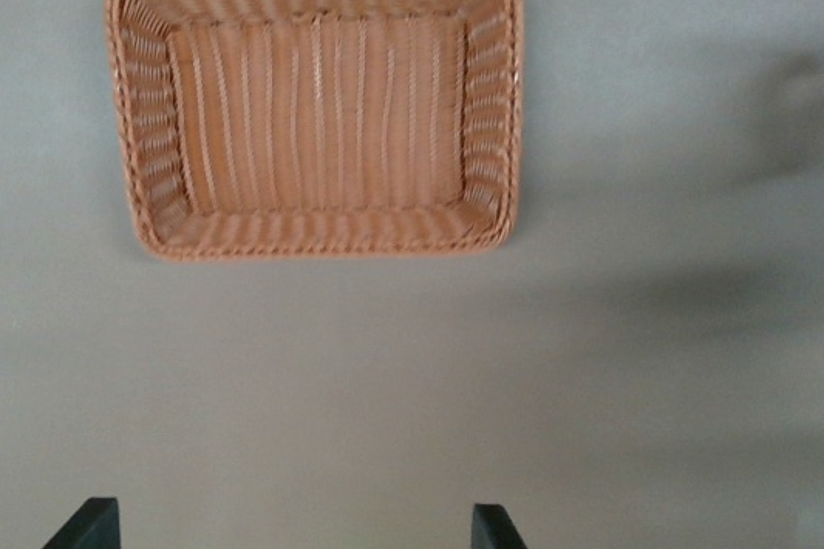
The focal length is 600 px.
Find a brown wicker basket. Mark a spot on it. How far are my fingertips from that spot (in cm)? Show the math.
Where the fingertips would meet: at (296, 536), depth ≈ 16.4 cm
Brown wicker basket: at (317, 105), depth ≈ 56.4 cm
Ahead = object depth - fingertip depth = 56.4 - 16.4 = 40.0 cm
Right of the fingertips ≈ -0.5 cm
Down from the fingertips ≈ -25.4 cm
Straight-line distance = √(ahead² + right² + down²) = √(40.0² + (-0.5)² + (-25.4)²) = 47.4 cm
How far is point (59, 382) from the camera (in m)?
0.65
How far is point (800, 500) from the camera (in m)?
0.68
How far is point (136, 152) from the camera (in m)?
0.53
